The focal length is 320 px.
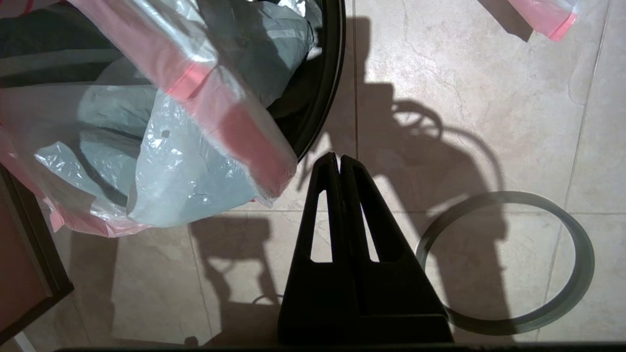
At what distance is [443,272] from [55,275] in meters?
0.760

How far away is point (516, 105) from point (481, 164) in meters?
0.091

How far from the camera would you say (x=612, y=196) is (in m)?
0.443

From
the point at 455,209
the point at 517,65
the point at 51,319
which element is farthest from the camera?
the point at 51,319

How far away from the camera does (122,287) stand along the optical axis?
652mm

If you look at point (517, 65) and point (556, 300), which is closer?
point (517, 65)

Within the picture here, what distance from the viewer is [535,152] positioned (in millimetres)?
440

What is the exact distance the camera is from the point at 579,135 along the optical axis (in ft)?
1.393

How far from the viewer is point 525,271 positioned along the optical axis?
0.501 m

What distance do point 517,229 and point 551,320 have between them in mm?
178

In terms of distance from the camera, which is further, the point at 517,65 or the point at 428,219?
the point at 428,219

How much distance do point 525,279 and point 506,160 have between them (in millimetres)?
208

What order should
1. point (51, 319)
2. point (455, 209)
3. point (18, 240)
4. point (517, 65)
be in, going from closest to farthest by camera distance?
point (517, 65), point (455, 209), point (18, 240), point (51, 319)

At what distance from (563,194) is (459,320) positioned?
265mm

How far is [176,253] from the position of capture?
599 millimetres

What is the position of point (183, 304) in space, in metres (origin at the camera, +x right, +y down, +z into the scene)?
(-0.266, 0.259, 0.640)

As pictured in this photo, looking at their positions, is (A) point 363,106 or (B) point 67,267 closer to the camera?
(A) point 363,106

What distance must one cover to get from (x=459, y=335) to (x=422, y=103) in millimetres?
414

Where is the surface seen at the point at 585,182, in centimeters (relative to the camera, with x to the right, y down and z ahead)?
(38.4, 0.8, 44.3)

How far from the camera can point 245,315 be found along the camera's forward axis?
622mm

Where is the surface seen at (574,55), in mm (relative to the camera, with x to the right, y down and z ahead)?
(329, -154, 395)

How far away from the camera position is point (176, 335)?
67.3 cm

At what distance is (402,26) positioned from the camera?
0.415 metres
